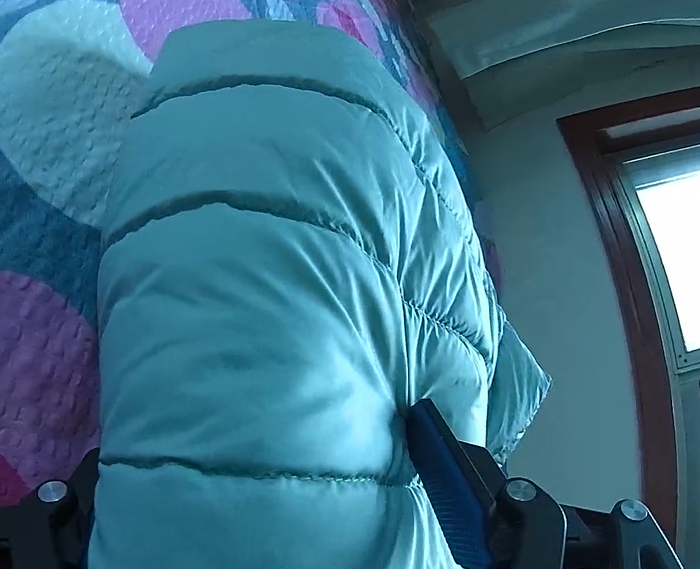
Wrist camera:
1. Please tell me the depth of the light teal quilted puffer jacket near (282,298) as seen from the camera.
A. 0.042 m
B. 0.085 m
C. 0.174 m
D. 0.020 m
B. 0.085 m
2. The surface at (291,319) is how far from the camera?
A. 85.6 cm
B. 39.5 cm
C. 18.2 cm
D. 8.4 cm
D. 8.4 cm
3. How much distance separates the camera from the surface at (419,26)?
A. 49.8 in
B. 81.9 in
A. 49.8 in
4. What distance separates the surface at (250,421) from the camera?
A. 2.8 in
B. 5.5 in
A. 2.8 in
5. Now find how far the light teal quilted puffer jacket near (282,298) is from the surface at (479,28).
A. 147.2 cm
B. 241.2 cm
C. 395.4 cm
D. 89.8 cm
D. 89.8 cm
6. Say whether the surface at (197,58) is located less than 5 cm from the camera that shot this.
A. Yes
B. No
B. No
